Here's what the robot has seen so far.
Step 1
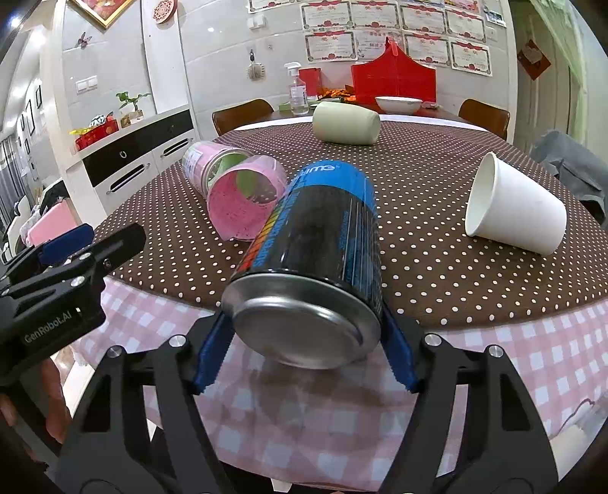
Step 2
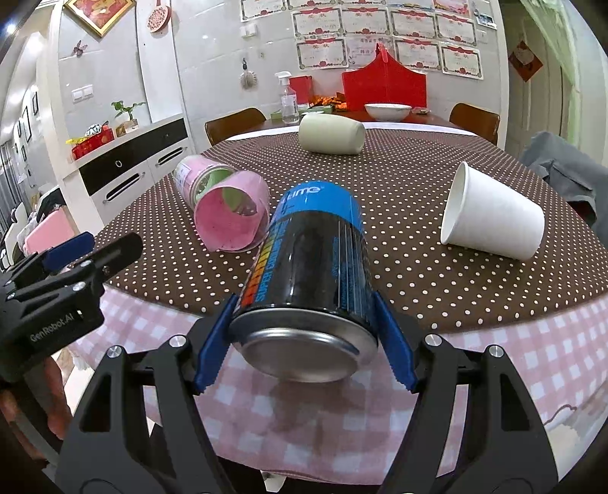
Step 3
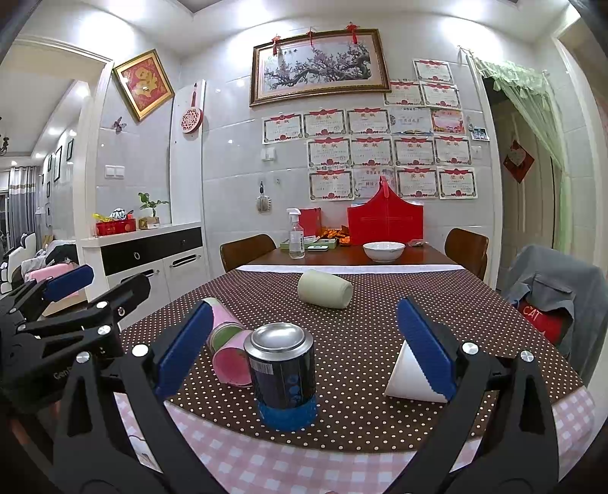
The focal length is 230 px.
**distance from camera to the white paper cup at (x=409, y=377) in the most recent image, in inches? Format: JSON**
{"estimate_in": 7.7}

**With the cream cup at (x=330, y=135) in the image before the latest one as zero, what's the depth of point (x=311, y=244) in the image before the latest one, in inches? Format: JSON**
{"estimate_in": -10.8}

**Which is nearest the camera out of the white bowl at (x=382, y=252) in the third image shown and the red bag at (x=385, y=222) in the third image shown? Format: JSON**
{"estimate": "white bowl"}

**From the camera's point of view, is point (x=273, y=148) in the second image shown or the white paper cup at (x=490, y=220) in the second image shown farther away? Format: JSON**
{"estimate": "point (x=273, y=148) in the second image shown"}

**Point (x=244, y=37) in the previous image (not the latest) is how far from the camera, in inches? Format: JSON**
{"estimate_in": 39.1}

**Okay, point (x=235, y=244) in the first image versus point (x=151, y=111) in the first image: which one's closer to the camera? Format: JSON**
{"estimate": "point (x=235, y=244) in the first image"}

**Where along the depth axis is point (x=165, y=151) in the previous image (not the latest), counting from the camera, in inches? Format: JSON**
{"estimate_in": 48.3}

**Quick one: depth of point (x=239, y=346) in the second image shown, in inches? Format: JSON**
{"estimate_in": 3.4}

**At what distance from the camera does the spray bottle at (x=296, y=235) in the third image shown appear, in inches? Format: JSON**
{"estimate_in": 40.2}

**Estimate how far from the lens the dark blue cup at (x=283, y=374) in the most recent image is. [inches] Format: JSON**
{"estimate_in": 6.9}

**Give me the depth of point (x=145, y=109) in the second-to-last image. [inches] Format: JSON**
{"estimate_in": 50.1}

